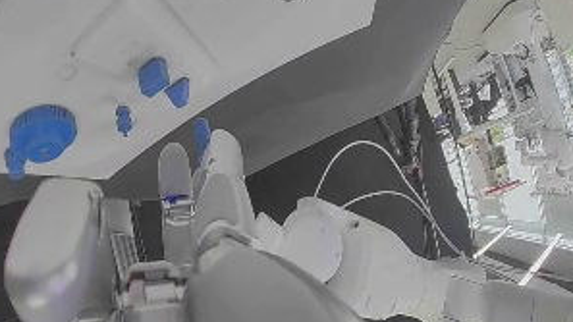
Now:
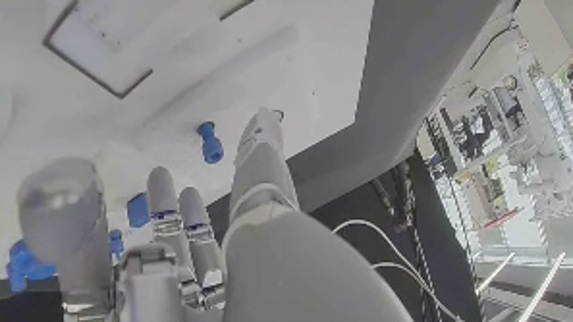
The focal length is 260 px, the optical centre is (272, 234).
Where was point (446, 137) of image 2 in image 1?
[453, 99]
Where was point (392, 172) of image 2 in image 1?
[399, 110]
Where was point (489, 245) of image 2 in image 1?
[487, 215]
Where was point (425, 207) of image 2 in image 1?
[429, 157]
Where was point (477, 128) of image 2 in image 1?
[484, 94]
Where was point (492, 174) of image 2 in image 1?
[497, 142]
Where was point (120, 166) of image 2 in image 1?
[139, 16]
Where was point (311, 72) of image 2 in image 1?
out of view
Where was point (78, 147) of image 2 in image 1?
out of view
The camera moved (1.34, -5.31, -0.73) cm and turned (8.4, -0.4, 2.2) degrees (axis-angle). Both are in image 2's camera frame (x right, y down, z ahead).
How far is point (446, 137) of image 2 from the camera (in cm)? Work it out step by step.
Same point in image 1: (453, 99)
Lens distortion: too large to triangulate
Depth ≈ 258.0 cm
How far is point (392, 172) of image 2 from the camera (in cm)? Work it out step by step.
Same point in image 1: (399, 110)
Lens distortion: too large to triangulate
Depth ≈ 74.6 cm
